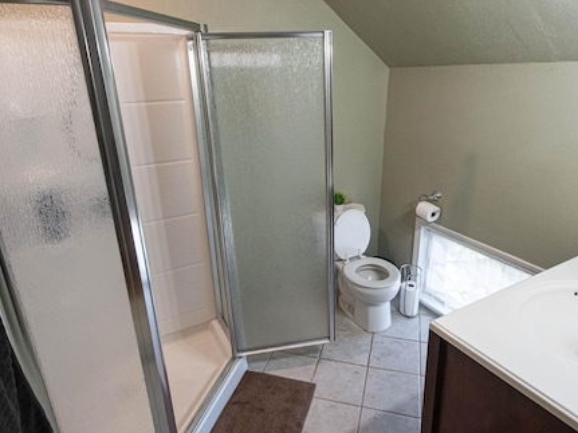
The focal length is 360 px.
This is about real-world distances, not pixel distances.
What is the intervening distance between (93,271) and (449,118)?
2100 mm

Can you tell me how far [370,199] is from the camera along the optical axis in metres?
2.86

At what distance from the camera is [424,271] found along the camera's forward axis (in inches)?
106

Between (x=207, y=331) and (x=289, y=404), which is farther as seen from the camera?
(x=207, y=331)

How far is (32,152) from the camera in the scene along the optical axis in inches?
42.1

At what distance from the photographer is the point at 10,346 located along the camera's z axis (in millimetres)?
918

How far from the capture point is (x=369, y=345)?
238 cm

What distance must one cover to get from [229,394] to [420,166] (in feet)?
6.20

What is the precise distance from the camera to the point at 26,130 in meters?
1.05

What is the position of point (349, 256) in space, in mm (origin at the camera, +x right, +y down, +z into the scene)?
(446, 289, 2606)

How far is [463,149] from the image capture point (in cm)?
216

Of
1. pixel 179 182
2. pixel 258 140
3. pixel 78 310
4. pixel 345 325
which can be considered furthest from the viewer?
pixel 345 325

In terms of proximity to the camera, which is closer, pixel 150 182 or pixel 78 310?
pixel 78 310

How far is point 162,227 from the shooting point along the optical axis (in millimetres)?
2168

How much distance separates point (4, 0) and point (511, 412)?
5.83 feet

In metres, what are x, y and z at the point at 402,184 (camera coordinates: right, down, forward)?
(0.86, -0.25, 2.65)

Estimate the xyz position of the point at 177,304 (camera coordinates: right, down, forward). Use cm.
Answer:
(-72, 57, 236)

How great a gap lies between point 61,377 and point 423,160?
228cm

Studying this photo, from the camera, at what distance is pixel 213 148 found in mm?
1787

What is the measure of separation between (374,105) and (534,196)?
1241 millimetres

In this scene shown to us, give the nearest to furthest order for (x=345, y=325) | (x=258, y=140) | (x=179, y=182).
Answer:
(x=258, y=140)
(x=179, y=182)
(x=345, y=325)

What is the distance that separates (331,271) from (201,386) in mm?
952

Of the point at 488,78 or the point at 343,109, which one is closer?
the point at 488,78
